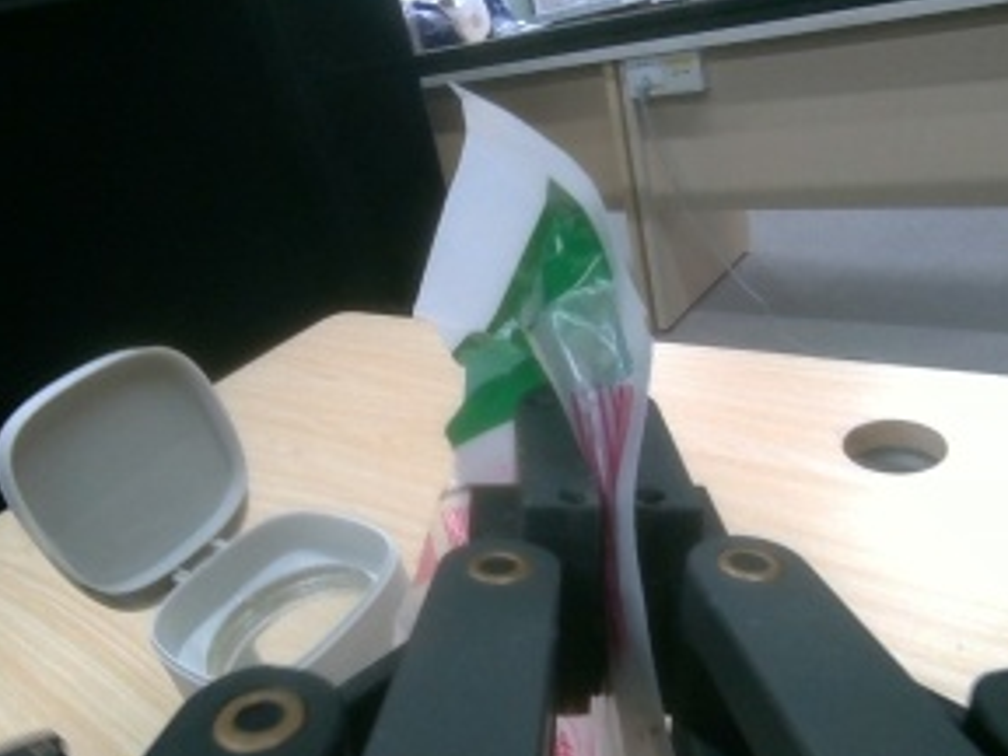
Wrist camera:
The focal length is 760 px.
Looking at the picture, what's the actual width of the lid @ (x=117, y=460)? From the image, the width of the lid @ (x=117, y=460) is estimated at 73 millimetres.
